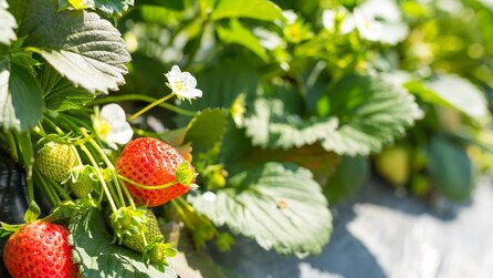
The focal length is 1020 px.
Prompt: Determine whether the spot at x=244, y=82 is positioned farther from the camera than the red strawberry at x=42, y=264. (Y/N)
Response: Y

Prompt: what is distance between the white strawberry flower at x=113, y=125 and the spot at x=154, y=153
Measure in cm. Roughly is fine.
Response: That's roughly 3cm.

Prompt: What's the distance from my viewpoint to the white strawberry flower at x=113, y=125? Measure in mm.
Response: About 451mm.

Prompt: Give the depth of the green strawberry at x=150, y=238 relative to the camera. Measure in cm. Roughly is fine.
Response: The depth is 47cm.

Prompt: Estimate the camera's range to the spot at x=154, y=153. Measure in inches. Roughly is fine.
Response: It's about 19in away.

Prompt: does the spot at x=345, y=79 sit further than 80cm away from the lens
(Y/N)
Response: N

